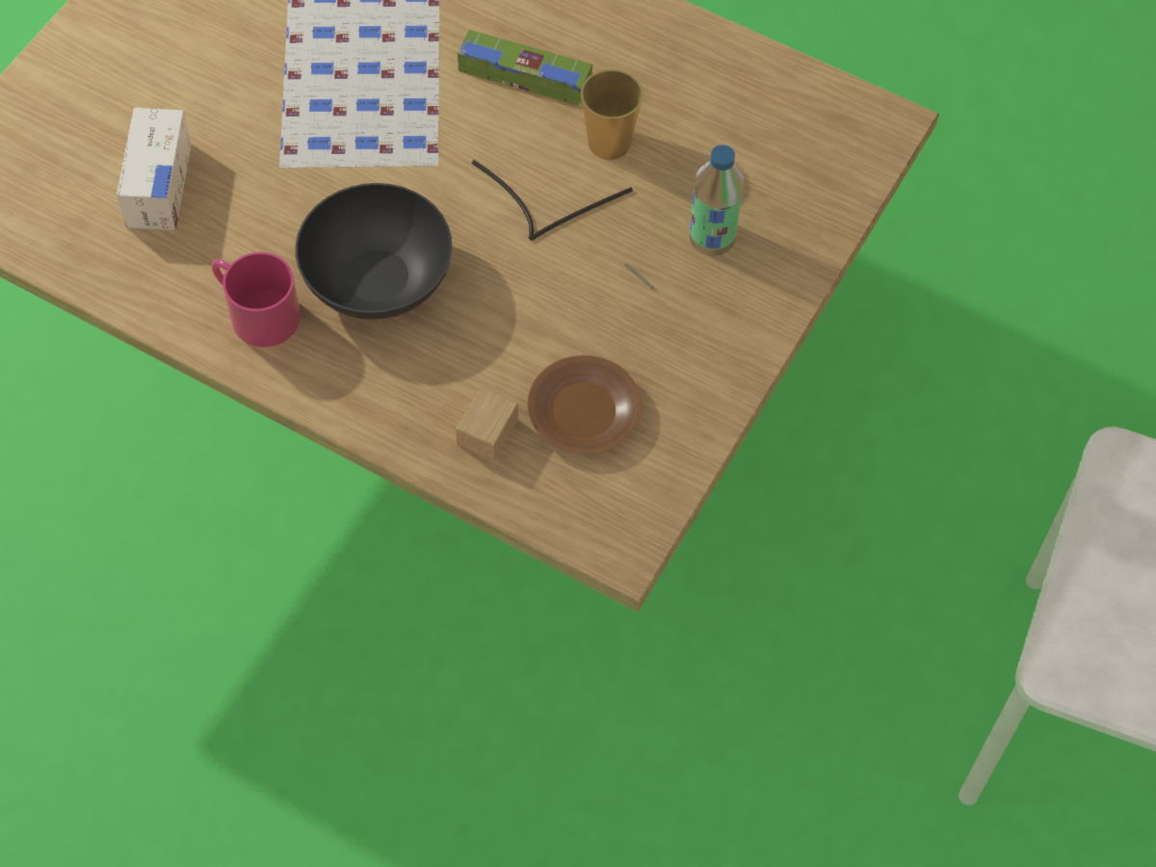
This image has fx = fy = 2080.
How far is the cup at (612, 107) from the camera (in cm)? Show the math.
Real span ~ 11.8 cm
Endpoints: (612, 69), (612, 159)
Span in pixels = 159 - 69 = 90 px
Distance = focal length * real span / span in pixels = 2080 * 11.8 / 90 = 272.7 cm
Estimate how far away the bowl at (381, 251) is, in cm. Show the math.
Real span ~ 19.7 cm
Endpoints: (295, 251), (451, 251)
Span in pixels = 451 - 295 = 156 px
Distance = focal length * real span / span in pixels = 2080 * 19.7 / 156 = 262.7 cm
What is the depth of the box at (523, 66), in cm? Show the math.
Real span ~ 17.4 cm
Endpoints: (460, 48), (582, 83)
Span in pixels = sqrt((582 - 460)**2 + (83 - 48)**2) = 127 px
Distance = focal length * real span / span in pixels = 2080 * 17.4 / 127 = 285.0 cm
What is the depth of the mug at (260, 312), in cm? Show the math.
Real span ~ 11.7 cm
Endpoints: (248, 253), (267, 346)
Span in pixels = sqrt((267 - 248)**2 + (346 - 253)**2) = 95 px
Distance = focal length * real span / span in pixels = 2080 * 11.7 / 95 = 256.2 cm
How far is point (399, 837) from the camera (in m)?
3.045
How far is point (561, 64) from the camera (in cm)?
279.0
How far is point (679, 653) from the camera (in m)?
3.196
